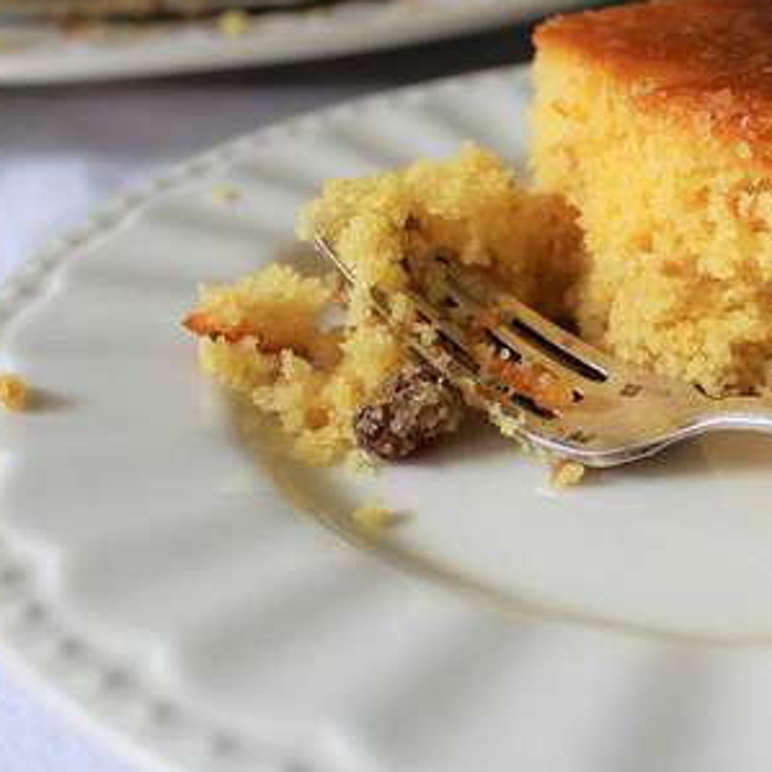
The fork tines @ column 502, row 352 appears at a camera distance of 313 millimetres.
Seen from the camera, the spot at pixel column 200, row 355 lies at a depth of 307 millimetres.
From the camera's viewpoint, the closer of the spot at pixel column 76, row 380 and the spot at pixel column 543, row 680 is the spot at pixel column 543, row 680.
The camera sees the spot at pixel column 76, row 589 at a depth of 265 millimetres.
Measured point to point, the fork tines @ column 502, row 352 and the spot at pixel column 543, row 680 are 66 millimetres apart.
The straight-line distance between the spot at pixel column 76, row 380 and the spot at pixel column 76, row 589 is 44 millimetres.
